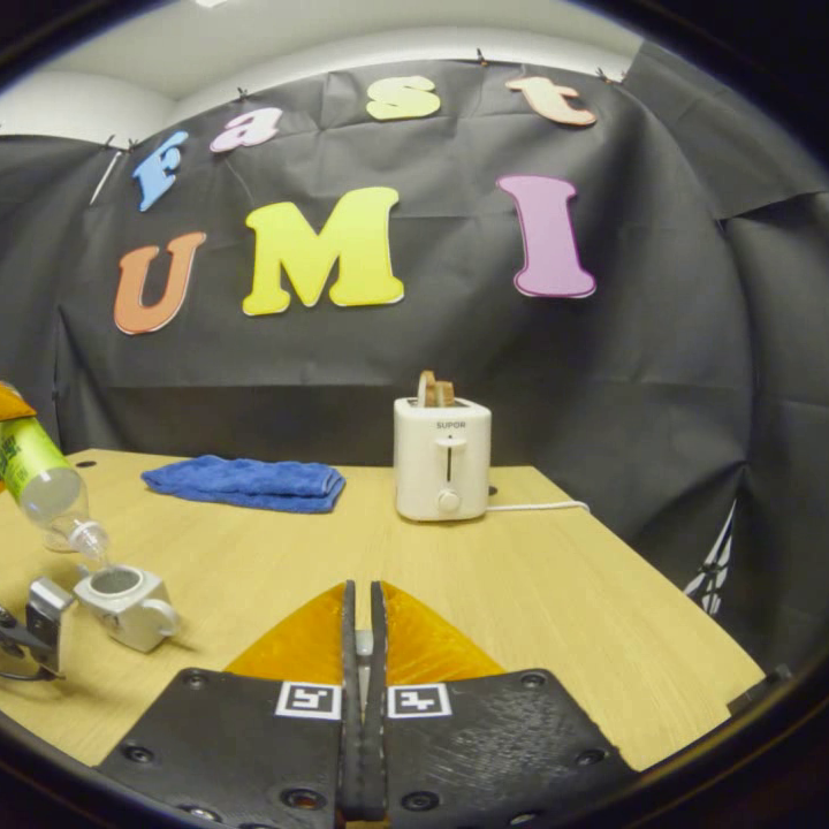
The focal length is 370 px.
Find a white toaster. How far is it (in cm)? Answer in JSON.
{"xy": [443, 433], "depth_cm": 43.8}
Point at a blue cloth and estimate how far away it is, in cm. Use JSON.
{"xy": [290, 487], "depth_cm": 54.3}
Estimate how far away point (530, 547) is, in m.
0.37
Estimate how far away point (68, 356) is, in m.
0.82
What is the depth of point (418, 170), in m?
0.59
